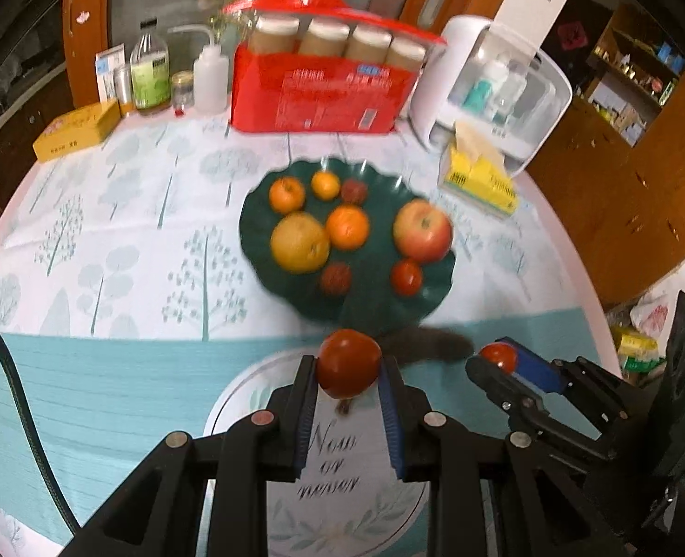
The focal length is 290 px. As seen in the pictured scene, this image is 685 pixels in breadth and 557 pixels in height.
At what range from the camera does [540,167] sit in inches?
59.50

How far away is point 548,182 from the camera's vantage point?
1.469 metres

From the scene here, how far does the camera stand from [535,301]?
0.357m

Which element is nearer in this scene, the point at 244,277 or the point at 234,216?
the point at 244,277

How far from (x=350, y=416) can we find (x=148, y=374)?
0.595ft

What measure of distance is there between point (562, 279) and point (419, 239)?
1.141 feet

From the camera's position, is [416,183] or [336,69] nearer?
[336,69]

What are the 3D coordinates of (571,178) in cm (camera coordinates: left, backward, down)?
(-144.4, -130.2, -65.5)

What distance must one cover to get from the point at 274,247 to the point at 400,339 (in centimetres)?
13.9

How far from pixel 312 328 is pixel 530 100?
0.585 metres

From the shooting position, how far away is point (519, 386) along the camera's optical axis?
0.126 meters

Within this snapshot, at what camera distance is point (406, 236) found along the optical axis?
0.960 feet

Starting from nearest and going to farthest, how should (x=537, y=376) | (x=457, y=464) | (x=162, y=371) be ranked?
(x=457, y=464), (x=537, y=376), (x=162, y=371)

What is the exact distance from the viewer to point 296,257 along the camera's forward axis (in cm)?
25.0

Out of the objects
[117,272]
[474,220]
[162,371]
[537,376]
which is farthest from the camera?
[474,220]

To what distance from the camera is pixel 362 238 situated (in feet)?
0.944

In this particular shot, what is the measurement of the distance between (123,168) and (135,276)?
0.204 metres

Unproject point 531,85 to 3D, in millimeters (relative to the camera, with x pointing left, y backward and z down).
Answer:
(-379, -385, -398)

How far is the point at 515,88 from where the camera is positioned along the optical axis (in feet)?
1.314

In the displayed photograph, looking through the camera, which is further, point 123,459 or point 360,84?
point 360,84

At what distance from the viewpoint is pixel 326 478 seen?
19.2 centimetres

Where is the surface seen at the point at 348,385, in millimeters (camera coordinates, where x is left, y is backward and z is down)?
(-2, -110, 43)

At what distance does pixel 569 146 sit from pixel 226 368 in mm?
2087
